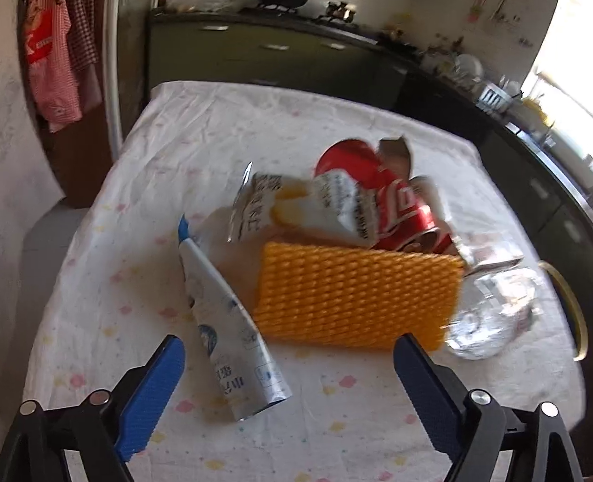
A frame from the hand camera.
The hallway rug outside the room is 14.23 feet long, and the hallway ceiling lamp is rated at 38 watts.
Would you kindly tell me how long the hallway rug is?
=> The hallway rug is 14.23 feet long.
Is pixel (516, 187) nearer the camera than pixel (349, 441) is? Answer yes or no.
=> no
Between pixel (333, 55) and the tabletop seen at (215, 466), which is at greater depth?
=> Between the tabletop seen at (215, 466) and pixel (333, 55), the one that lies farther from the camera is pixel (333, 55).
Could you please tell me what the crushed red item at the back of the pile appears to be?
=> It appears to be a crushed red drink can.
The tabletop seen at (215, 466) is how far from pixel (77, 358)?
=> Taking depth into account, pixel (77, 358) and the tabletop seen at (215, 466) are 102 mm apart.
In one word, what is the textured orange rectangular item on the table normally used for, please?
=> Cleaning
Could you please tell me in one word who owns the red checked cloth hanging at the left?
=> Unknown
